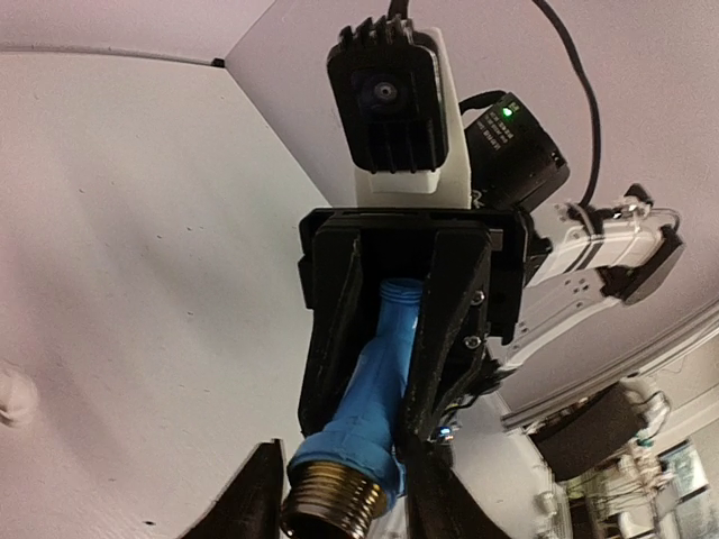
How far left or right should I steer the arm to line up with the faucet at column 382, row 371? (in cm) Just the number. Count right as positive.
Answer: 0.9
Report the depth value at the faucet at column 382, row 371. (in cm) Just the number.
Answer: 10.9
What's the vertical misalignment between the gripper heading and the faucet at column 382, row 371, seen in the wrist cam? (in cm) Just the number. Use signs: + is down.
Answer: -1.2
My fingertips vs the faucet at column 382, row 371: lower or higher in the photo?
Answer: lower
